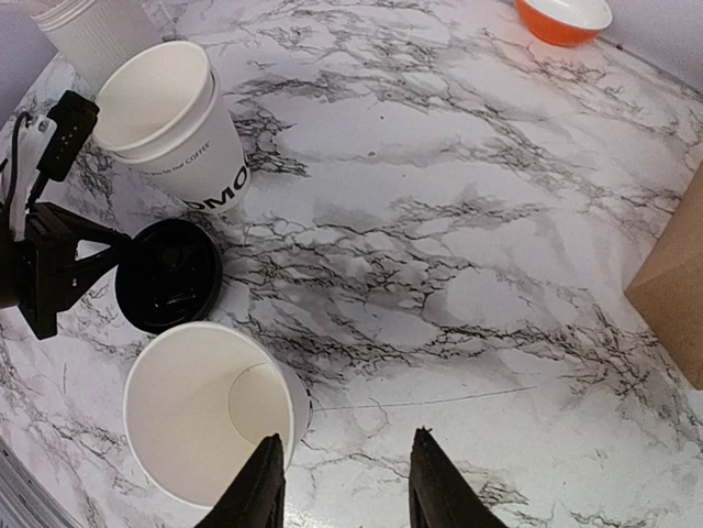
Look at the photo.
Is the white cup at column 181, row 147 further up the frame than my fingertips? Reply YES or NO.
YES.

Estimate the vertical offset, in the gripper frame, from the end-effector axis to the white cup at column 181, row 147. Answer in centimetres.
5.8 cm up.

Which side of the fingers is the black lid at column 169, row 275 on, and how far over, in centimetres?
13.6 cm to the left.

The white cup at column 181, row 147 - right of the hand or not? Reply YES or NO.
NO.

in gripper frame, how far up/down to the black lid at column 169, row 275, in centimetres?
4.4 cm down.

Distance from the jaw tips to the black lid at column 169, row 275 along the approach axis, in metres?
0.183 m.

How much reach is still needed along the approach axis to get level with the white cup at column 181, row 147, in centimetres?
15.1 cm.

